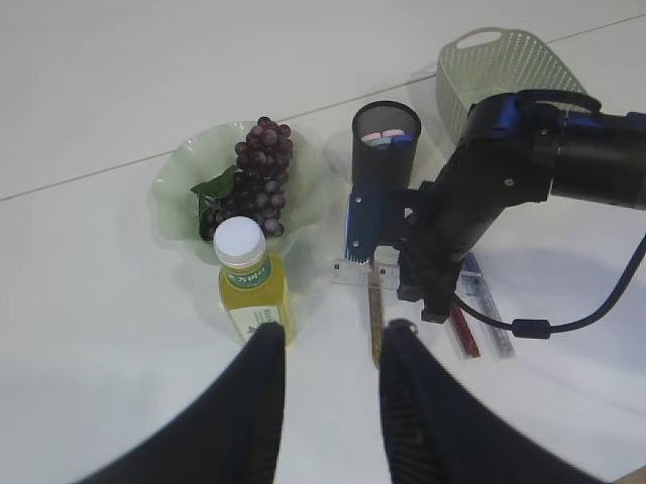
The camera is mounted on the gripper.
- Depth to the surface at column 478, row 432, please. Give it in inches. Reply in plain English.
- The surface at column 478, row 432 sits about 2.9 inches away.
- Between the surface at column 463, row 79 and the surface at column 78, row 303, which is at greater depth? Reply in plain English.
- the surface at column 463, row 79
- Hey, which is nearer the camera, the surface at column 209, row 40 or the surface at column 595, row 351? Reply in plain English.
- The surface at column 595, row 351 is nearer.
